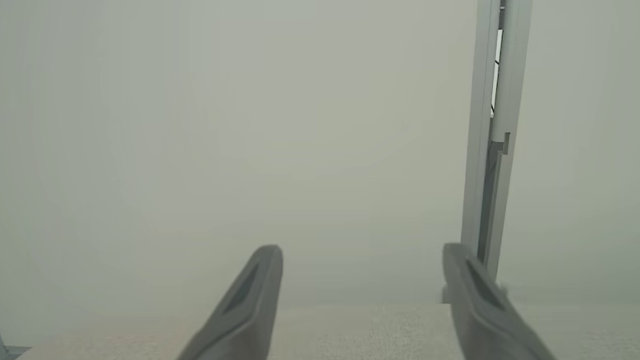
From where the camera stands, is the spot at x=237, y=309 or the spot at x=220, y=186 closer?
The spot at x=237, y=309 is closer.

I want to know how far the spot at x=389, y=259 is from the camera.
Its depth is about 691 mm.

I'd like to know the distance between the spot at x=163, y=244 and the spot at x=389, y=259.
roughly 403 mm

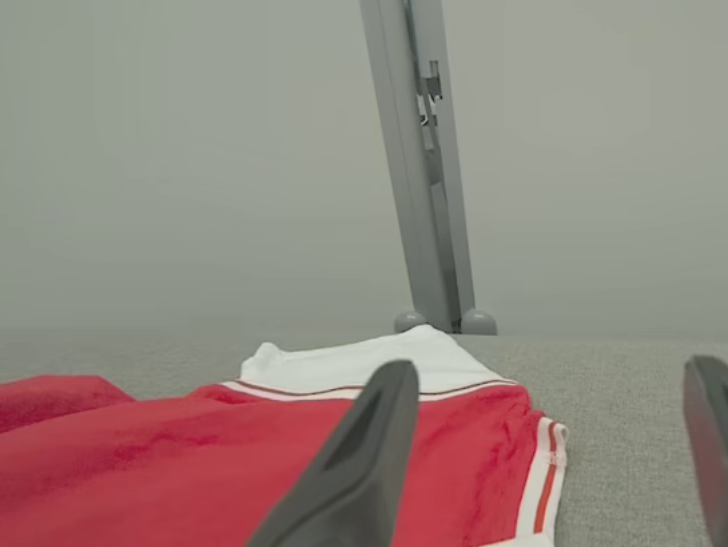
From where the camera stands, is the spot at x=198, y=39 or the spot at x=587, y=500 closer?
The spot at x=587, y=500 is closer.

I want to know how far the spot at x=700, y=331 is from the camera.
Its depth is about 620 mm.

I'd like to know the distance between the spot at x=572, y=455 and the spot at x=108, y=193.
roughly 702 mm

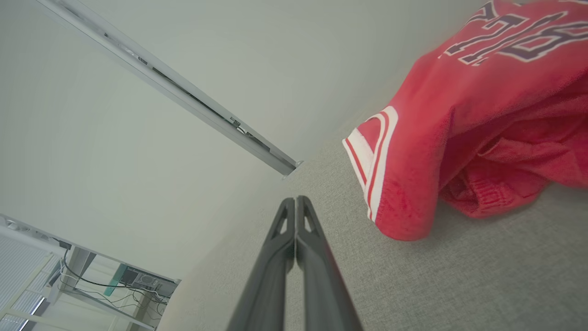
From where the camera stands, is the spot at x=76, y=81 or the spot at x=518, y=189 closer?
The spot at x=518, y=189 is closer.

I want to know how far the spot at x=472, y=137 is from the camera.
Its depth is about 128 mm.

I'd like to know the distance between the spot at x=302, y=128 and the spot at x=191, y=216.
roughly 597 mm

